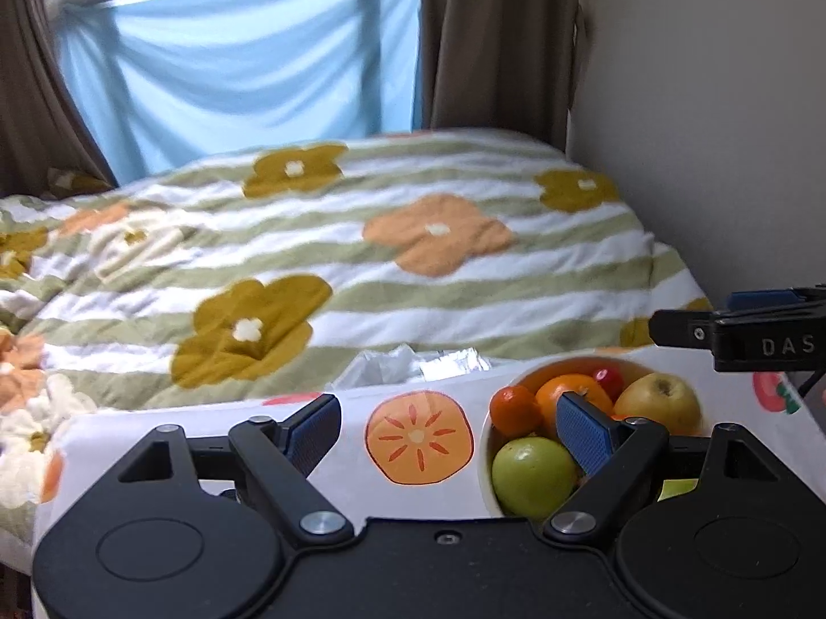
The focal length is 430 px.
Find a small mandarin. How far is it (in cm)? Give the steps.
Pixel: (513, 411)
Edges: (491, 419), (537, 404)
Size in pixels = sqrt((537 - 491)^2 + (419 - 404)^2) = 48 px
Physical size ≈ 3.4 cm
Depth = focal length * physical size / size in pixels = 430 * 3.4 / 48 = 30.5 cm
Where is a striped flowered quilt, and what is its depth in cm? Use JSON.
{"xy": [399, 250], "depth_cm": 78.6}
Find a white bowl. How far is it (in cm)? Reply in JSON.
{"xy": [489, 451], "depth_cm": 27.4}
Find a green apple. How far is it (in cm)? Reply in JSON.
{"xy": [533, 476], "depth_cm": 24.3}
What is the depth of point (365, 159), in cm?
104.9
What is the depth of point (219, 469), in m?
0.087
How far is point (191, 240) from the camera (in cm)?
81.6
